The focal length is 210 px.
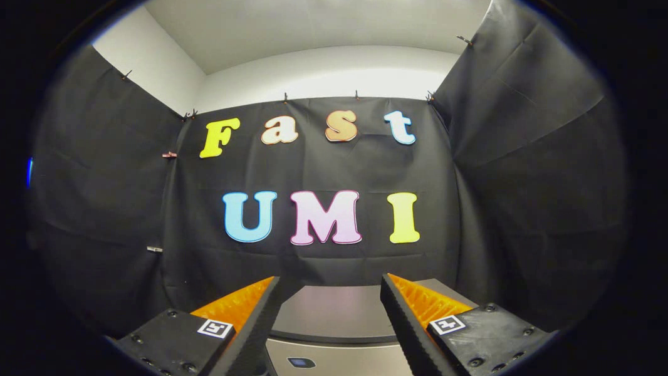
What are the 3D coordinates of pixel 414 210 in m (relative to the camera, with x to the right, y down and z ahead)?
(0.416, 0.130, 1.000)

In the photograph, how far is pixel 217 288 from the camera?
86.2cm

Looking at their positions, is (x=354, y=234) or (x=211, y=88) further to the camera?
(x=211, y=88)

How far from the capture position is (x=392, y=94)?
1.43 metres

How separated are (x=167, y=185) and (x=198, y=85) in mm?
1830

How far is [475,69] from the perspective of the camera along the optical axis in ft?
2.12

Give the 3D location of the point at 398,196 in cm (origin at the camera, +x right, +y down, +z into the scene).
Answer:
(33.5, 5.0, 103.5)

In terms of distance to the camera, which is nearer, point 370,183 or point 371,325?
point 371,325

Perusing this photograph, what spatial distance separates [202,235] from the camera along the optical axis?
97.6 centimetres

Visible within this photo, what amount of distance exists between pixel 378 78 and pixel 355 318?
1.89 m

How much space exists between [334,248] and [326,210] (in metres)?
0.22

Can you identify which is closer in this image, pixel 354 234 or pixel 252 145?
pixel 354 234

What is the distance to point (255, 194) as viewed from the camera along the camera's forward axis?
1067mm

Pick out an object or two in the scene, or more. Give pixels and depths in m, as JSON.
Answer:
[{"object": "washing machine", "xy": [333, 313], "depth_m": 0.336}]

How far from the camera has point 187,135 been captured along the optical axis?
1.26 meters

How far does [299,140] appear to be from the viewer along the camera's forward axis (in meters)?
1.19

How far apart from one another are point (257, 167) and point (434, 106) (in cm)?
125.8

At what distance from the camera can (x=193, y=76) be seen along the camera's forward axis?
177.6 cm
